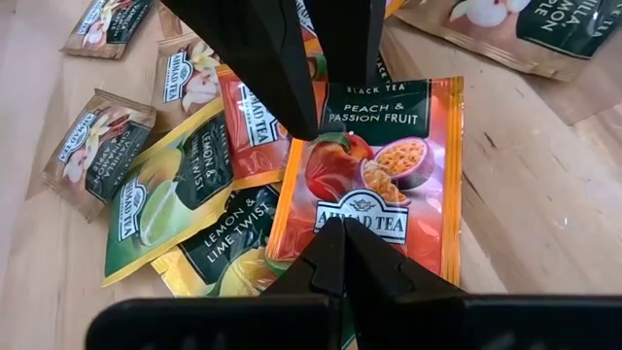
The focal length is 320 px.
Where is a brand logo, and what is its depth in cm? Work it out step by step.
Location: (362, 205)
Edges: (317, 207), (408, 220)
Span in the image = sqrt((408 - 317)^2 + (220 - 207)^2) = 92 px
True span ≈ 3.2 cm
Depth = focal length * true span / span in the image = 320 * 3.2 / 92 = 11.1 cm
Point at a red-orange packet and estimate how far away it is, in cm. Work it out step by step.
Location: (374, 174)
Edges: (285, 176), (459, 180)
Span in the image = sqrt((459 - 285)^2 + (180 - 176)^2) = 174 px
True span ≈ 6.2 cm
Depth = focal length * true span / span in the image = 320 * 6.2 / 174 = 11.4 cm
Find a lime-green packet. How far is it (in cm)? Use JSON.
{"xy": [171, 197], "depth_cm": 13.3}
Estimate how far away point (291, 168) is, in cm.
12.4
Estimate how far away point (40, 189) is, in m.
0.172
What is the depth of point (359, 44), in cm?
12.3
